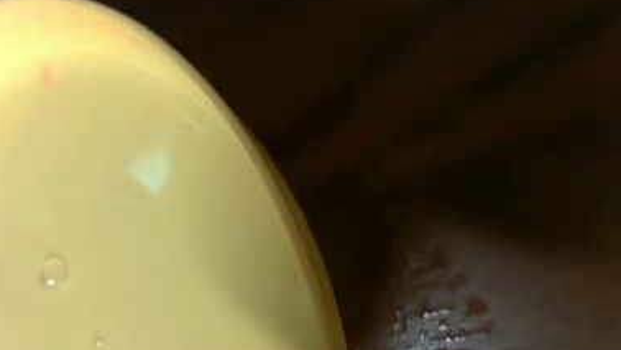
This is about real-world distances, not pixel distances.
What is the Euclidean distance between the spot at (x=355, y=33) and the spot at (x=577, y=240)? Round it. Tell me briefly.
Roughly 7 cm.
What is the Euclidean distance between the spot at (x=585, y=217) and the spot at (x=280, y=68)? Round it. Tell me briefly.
Roughly 8 cm.
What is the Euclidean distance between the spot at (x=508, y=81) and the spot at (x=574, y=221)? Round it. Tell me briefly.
Roughly 4 cm.
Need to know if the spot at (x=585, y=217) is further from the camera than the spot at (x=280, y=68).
nope
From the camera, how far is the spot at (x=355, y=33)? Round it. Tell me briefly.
Close to 14 cm.
